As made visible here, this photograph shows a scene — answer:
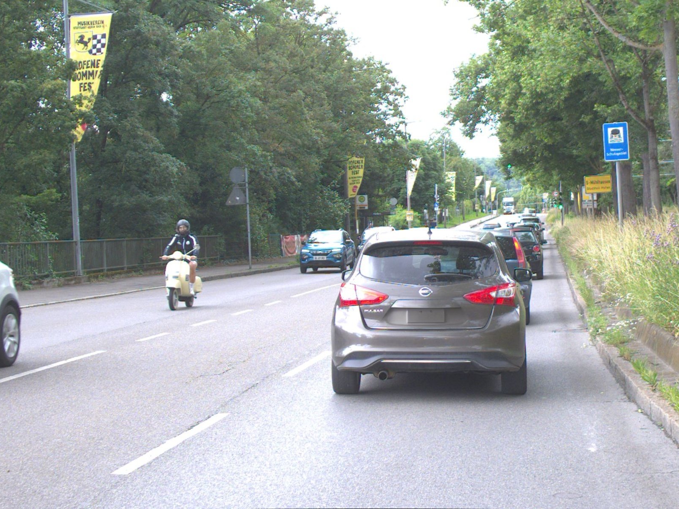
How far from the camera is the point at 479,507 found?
7.91 metres

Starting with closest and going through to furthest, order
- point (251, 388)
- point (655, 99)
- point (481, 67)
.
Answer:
point (251, 388), point (655, 99), point (481, 67)

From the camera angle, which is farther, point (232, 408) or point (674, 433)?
point (232, 408)

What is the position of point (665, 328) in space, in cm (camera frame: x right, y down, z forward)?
(351, 79, 1563)

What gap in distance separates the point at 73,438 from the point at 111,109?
3605 cm

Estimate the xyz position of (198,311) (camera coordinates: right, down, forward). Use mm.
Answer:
(-2519, 1007, 26044)

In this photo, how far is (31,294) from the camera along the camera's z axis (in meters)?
16.3

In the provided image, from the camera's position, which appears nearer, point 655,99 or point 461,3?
point 461,3

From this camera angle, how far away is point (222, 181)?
59.8 meters

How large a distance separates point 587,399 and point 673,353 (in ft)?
5.28

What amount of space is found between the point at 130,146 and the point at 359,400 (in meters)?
34.3

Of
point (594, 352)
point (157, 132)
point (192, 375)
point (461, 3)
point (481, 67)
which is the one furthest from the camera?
point (481, 67)

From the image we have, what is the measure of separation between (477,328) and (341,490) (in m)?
4.14

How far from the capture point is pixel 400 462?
9467 mm

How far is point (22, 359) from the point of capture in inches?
657

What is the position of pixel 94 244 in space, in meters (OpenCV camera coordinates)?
(-6.98, -0.29, 41.60)

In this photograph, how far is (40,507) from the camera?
26.1 feet

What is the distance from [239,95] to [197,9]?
10.3 metres

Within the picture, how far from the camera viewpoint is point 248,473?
29.7 feet

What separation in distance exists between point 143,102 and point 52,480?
127ft

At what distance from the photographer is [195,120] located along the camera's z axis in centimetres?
5309

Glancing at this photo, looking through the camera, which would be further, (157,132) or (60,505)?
(157,132)

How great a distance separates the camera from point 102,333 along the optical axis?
20.6 metres
